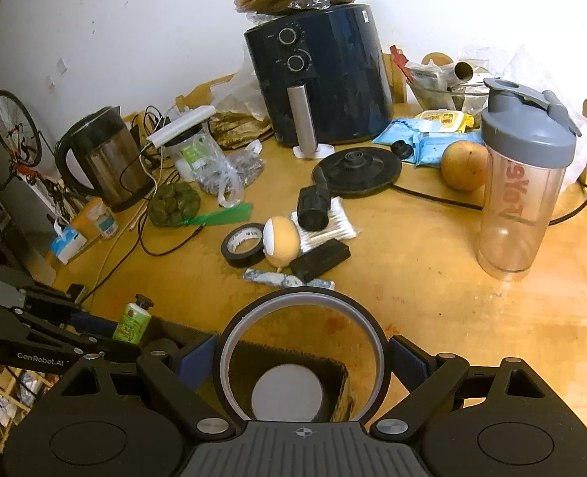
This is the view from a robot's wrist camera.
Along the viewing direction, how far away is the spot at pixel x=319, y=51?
0.468 metres

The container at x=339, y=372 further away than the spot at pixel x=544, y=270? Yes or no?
no

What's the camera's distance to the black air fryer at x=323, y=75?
0.498 metres

